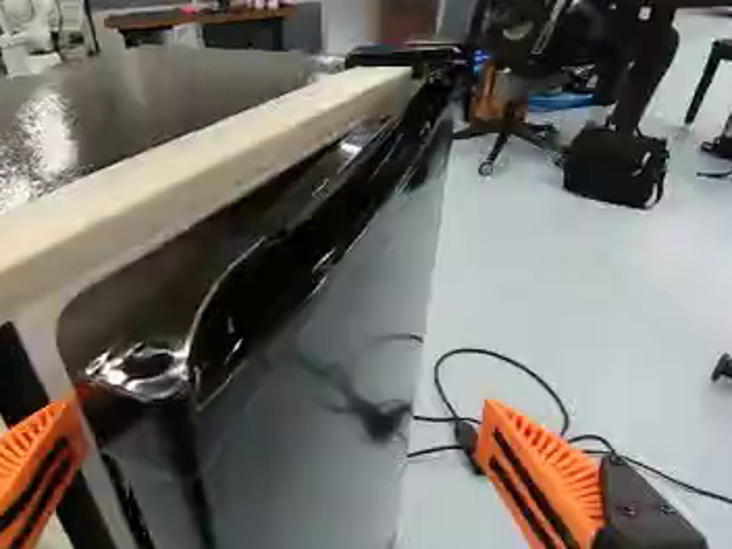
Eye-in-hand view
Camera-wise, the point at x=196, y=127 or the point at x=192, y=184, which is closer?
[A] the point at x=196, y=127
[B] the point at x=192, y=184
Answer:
[B] the point at x=192, y=184
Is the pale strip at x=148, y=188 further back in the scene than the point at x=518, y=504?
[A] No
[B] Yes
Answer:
[B] Yes
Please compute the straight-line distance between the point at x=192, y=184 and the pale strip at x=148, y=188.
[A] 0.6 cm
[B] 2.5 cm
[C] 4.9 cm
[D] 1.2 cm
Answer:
[B] 2.5 cm
